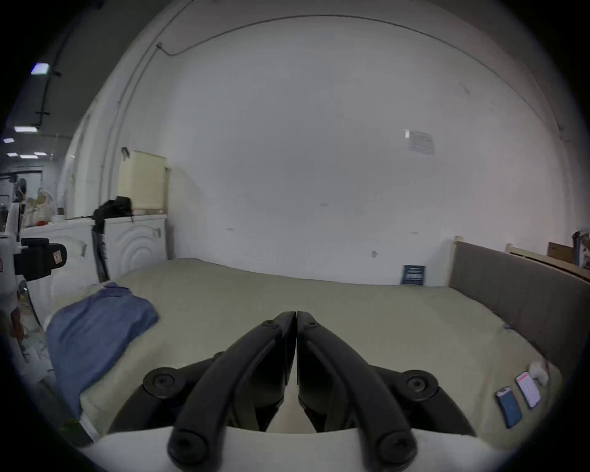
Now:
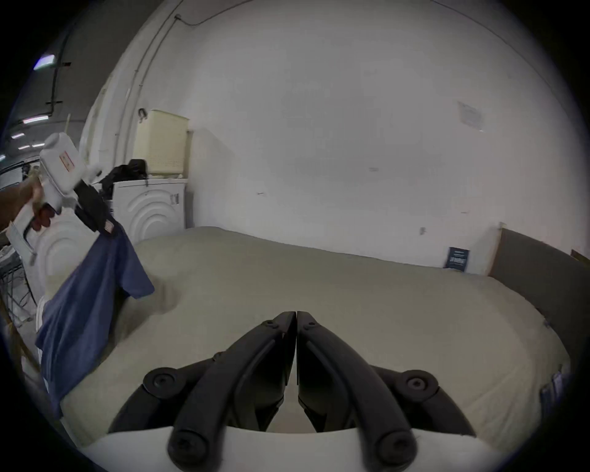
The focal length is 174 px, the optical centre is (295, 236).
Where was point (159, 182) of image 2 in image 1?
[143, 219]
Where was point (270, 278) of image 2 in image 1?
[235, 302]
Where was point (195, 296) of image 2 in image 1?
[178, 317]
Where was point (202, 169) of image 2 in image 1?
[180, 205]
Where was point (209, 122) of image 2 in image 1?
[185, 161]
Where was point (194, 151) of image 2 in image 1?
[172, 188]
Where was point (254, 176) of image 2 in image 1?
[224, 213]
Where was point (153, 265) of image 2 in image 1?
[144, 293]
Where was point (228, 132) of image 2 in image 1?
[201, 172]
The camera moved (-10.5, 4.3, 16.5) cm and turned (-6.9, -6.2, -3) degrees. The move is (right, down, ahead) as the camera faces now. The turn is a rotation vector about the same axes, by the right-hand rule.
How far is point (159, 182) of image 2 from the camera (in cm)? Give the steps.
Match in image 1: (143, 219)
Lens distortion: too large to triangulate
Estimated depth ≈ 86.8 cm
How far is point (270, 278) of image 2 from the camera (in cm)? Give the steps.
Match in image 1: (235, 302)
Lens distortion: too large to triangulate
Estimated depth ≈ 55.5 cm
